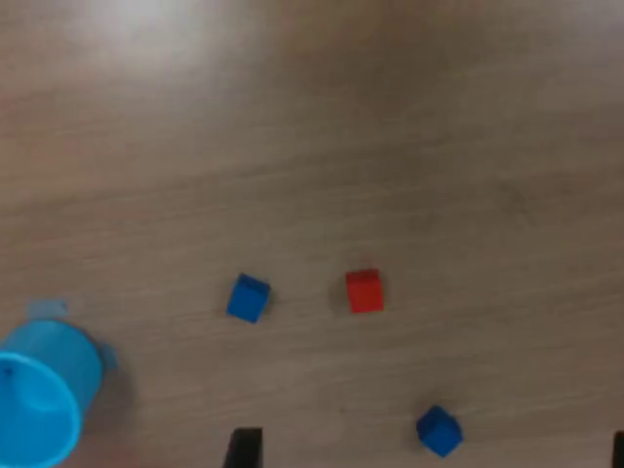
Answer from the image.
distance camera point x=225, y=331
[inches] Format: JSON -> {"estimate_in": 19.5}
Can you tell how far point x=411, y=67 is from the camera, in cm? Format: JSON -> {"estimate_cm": 43.8}
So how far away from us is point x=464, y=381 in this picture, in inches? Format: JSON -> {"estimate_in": 20.0}
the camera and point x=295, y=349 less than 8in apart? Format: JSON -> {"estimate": false}
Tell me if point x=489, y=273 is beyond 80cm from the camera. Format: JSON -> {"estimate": false}
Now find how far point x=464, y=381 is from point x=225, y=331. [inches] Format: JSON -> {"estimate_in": 8.1}
